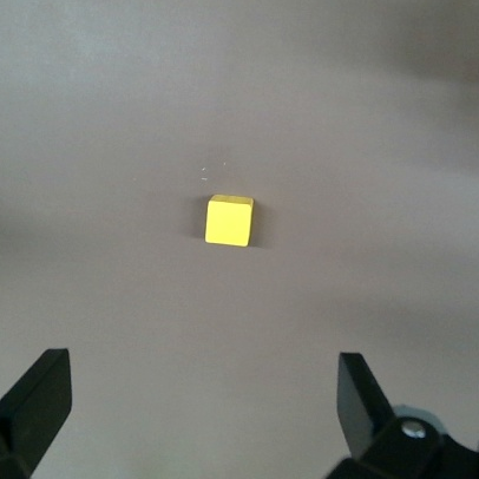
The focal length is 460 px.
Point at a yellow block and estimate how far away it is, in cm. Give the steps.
Pixel: (229, 221)
Endpoints: (206, 218), (253, 222)
Apparent size = sqrt((253 - 206)**2 + (222 - 218)**2) = 47 px
Real size ~ 5.4 cm
Distance = focal length * real size / apparent size = 460 * 5.4 / 47 = 52.9 cm
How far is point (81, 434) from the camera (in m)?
0.65
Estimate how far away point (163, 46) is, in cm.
54.8
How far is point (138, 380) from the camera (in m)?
0.62
